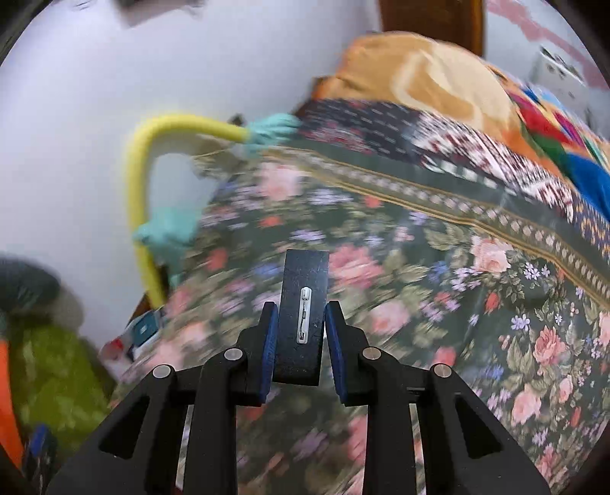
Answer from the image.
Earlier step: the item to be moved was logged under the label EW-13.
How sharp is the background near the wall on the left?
The left side of the background looks blurry and out of focus.
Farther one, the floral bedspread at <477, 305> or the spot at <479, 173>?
the spot at <479, 173>
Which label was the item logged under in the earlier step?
EW-13
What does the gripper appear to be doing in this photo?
It seems to be picking up or moving a small dark rectangular object over a flowered cloth.
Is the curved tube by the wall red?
No, it is yellow.
